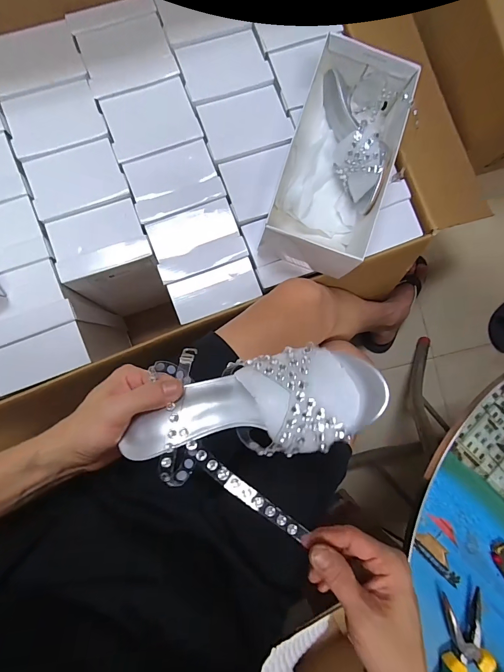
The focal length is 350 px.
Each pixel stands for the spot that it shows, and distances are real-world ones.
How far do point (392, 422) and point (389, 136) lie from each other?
0.643 metres

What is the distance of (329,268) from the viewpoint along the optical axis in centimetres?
52.6

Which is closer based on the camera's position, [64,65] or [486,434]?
[486,434]

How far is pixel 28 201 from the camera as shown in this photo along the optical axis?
518mm

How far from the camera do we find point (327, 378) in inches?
10.82

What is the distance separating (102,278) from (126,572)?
40.2cm

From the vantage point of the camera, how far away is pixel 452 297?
3.012ft

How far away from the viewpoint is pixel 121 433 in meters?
0.294

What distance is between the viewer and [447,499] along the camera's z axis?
0.358 meters

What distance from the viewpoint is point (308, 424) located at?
0.262m

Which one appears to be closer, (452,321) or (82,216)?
(82,216)

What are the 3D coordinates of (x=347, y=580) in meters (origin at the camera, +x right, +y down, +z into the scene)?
(0.076, 0.195, 0.275)

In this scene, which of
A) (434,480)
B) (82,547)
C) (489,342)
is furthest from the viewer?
(489,342)

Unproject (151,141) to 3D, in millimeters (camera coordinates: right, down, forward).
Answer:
(-160, -307, 546)

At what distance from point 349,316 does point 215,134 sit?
0.373 meters

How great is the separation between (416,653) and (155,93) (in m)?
0.748

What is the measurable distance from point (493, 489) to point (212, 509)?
304 millimetres

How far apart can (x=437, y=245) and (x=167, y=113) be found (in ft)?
2.378

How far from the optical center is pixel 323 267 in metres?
0.537

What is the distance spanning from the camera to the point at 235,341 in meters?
0.434

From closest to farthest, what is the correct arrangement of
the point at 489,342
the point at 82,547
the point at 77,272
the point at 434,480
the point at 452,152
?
the point at 82,547 → the point at 434,480 → the point at 77,272 → the point at 452,152 → the point at 489,342

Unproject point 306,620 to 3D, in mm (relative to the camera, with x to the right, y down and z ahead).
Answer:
(78, 403, 488)

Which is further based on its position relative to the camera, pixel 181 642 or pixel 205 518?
pixel 205 518
